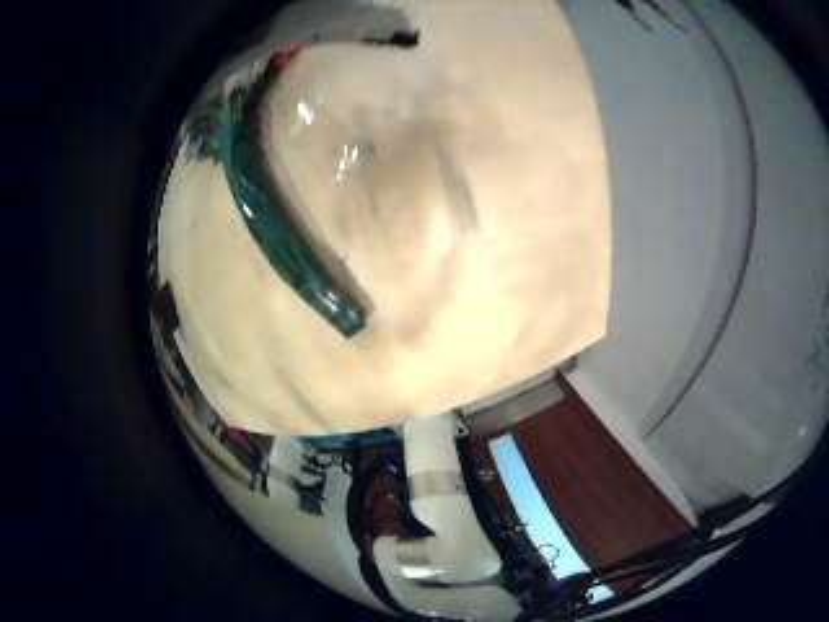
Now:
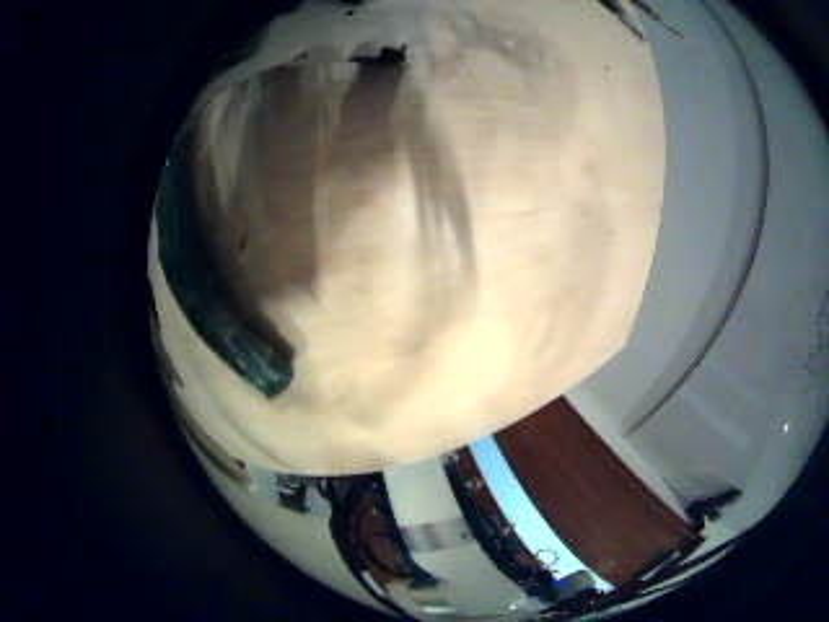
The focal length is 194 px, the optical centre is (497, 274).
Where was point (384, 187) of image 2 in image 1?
[418, 235]
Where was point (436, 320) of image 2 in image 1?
[442, 292]
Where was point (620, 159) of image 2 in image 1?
[548, 197]
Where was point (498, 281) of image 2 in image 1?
[472, 274]
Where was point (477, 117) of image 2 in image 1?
[453, 201]
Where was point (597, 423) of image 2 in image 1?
[613, 425]
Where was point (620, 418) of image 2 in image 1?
[637, 420]
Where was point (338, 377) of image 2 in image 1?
[391, 323]
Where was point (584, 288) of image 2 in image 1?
[534, 280]
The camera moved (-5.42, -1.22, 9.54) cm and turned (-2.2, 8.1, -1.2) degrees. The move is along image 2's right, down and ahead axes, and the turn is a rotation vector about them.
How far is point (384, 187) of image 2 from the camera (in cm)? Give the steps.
Match in image 1: (418, 235)
Lens distortion: too large to triangulate
Estimated depth ≈ 6.0 cm
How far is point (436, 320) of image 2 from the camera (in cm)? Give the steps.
Match in image 1: (442, 292)
Lens distortion: small
Without the rotation = (442, 292) rotated by (2.2, -8.1, 1.2) degrees = (411, 284)
Shift in y = 284 − 320 = -36 px
Pixels from centre = 284 − 274 = 10 px
Depth = (focal length × move down − pixels from centre × move ahead) / shift = (194 × (-1.22) − 10 × 9.54) / (-36) = (-236.68 − 95.4) / (-36) = -332.08 / (-36) = 9.2 cm
